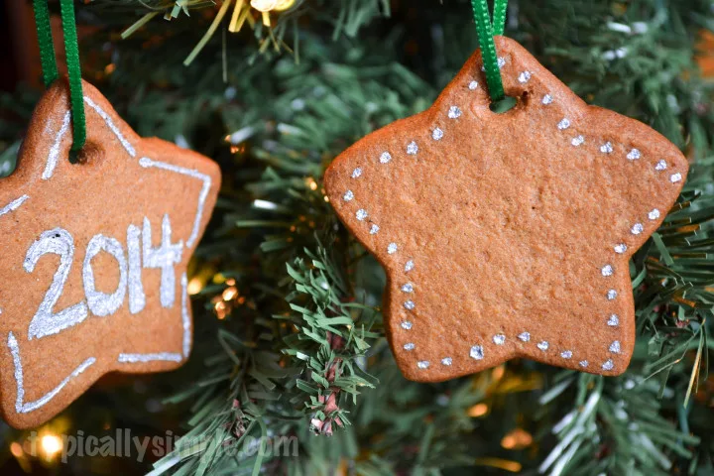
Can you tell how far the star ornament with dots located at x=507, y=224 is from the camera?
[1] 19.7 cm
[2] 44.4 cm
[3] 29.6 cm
1
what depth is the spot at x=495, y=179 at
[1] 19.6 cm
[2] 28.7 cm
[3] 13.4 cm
1
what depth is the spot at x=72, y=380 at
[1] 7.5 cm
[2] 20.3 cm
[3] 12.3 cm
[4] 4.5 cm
2
